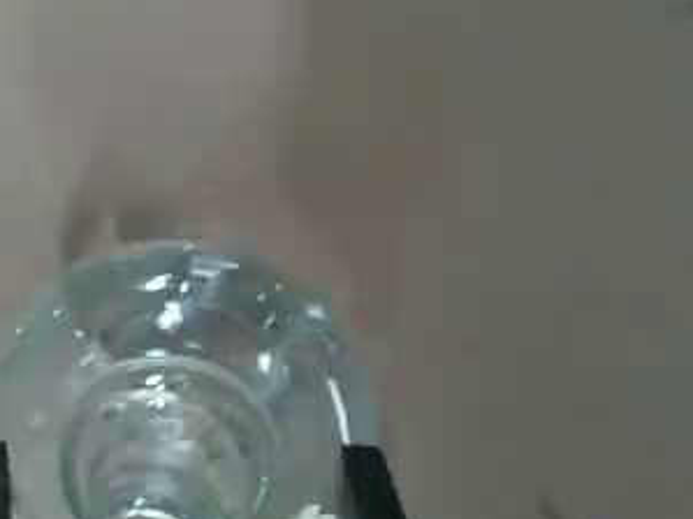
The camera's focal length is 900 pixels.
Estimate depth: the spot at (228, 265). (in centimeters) Maybe 20.9 cm.
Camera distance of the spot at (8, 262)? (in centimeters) The spot at (8, 262) sits about 21.5 cm away.
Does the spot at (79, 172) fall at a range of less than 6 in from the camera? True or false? false
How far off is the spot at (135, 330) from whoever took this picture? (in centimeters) Depth: 19.3 cm.
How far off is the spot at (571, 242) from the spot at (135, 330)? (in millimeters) I get 106 mm.
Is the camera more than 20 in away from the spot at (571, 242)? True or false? false
